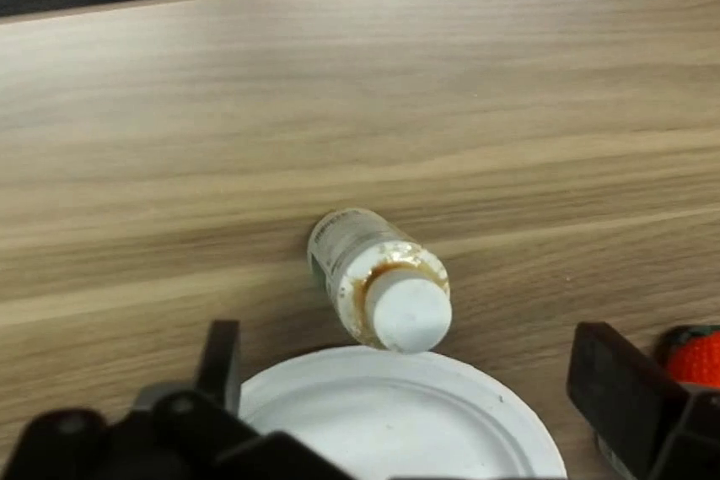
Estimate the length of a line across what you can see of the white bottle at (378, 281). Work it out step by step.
Physical span ≈ 3.9 cm
Edge pixels: (345, 327), (410, 239)
Apparent span = sqrt((410 - 345)^2 + (327 - 239)^2) = 109 px
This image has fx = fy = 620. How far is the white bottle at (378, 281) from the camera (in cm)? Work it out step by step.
Depth = focal length * physical span / apparent span = 620 * 3.9 / 109 = 22.2 cm
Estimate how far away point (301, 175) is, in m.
0.284
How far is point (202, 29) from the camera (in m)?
0.266
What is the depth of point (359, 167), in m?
0.286
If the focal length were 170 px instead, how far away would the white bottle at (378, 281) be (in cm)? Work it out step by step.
Depth = focal length * physical span / apparent span = 170 * 3.9 / 109 = 6.1 cm
